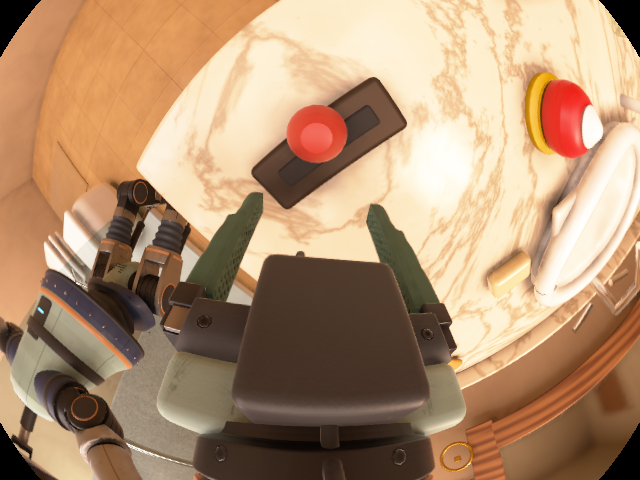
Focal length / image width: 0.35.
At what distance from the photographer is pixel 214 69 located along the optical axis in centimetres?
13.2

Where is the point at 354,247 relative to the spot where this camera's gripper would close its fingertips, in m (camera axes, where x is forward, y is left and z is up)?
(0.070, -0.040, -0.033)

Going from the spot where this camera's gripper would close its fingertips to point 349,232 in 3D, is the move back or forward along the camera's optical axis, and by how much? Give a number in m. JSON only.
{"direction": "forward", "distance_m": 0.059}

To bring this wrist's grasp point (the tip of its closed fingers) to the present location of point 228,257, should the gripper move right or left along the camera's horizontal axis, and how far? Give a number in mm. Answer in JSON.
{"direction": "left", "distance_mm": 39}

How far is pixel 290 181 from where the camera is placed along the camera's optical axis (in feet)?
0.568

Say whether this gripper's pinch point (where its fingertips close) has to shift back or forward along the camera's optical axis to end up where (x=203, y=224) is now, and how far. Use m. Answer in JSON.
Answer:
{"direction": "forward", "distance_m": 0.051}

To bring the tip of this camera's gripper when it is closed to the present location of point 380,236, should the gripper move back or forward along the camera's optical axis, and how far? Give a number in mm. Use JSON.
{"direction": "back", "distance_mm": 32}

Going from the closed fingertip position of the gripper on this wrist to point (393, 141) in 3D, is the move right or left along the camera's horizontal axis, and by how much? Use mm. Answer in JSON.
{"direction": "right", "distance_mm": 67}

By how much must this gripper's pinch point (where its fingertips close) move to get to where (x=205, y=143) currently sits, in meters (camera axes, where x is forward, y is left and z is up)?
(0.003, 0.101, 0.063)

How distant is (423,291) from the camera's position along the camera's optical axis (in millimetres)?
89

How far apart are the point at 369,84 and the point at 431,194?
0.403ft

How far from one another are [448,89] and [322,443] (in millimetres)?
232

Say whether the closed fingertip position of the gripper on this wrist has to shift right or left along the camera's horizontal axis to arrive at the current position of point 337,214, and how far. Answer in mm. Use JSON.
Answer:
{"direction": "right", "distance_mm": 20}

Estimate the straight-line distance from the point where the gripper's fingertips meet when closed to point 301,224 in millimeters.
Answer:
56

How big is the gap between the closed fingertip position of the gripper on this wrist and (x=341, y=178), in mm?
46

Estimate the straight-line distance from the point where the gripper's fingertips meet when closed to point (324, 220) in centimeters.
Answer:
5.2

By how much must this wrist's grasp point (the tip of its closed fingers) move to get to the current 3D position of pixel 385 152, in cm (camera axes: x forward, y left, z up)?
(1.2, -6.0, 5.2)

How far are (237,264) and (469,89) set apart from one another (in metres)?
0.236

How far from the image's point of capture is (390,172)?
0.189 m

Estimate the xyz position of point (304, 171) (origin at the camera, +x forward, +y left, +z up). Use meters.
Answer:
(0.168, 0.012, 0.054)
